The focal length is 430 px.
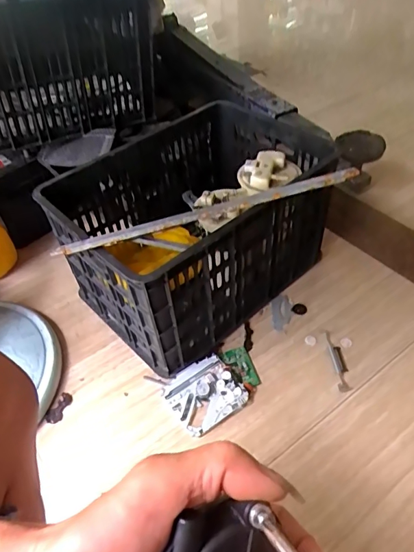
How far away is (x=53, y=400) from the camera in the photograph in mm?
763

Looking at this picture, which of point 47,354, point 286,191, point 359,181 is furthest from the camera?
point 359,181

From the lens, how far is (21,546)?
0.580ft

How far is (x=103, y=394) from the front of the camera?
0.775m

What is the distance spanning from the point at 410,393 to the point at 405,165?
2.401ft

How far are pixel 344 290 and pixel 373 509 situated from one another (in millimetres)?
414

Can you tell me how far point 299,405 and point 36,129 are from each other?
0.681 m

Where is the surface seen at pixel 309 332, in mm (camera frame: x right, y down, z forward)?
(199, 110, 838)

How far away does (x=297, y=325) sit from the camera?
0.852m

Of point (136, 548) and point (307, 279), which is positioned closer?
point (136, 548)

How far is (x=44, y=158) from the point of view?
85.9 centimetres

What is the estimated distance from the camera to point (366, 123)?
138.3 centimetres

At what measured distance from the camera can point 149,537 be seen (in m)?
0.169

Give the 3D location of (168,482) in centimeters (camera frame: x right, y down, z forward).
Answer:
(-1.6, 8.5, 17.7)

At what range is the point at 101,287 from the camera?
777mm

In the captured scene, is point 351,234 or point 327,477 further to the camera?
point 351,234

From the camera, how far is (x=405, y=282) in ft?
2.988

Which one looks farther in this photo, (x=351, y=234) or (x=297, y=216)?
(x=351, y=234)

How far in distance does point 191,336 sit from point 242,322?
0.431 feet

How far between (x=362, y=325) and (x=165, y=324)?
0.402 metres

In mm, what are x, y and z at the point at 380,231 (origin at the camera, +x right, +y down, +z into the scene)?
(404, -104, 1004)

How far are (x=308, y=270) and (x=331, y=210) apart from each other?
185mm

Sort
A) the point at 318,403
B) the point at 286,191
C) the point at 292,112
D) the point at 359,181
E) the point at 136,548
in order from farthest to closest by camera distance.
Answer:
the point at 292,112, the point at 359,181, the point at 318,403, the point at 286,191, the point at 136,548
